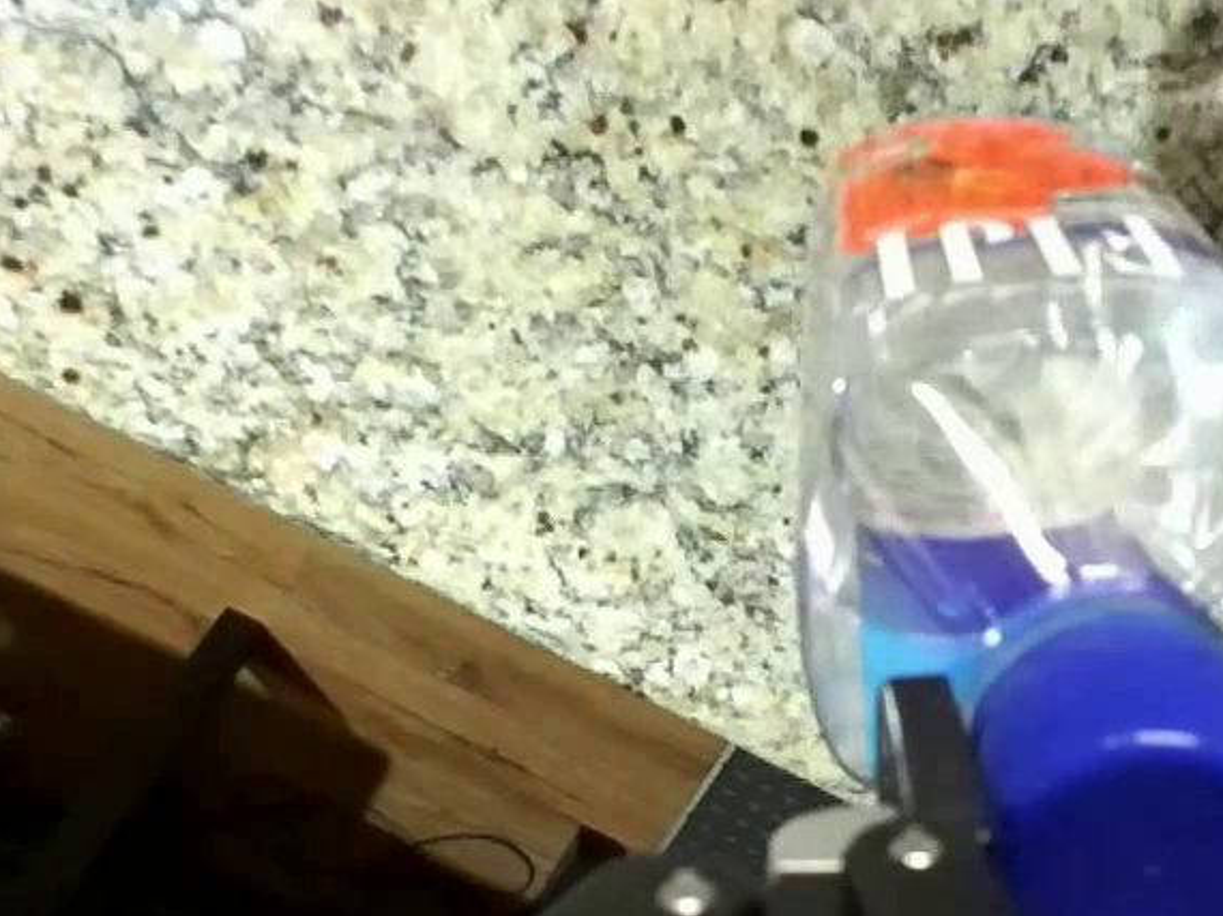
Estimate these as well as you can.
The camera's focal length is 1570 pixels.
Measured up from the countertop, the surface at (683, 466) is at 0 millimeters.
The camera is 407 millimeters above the countertop.
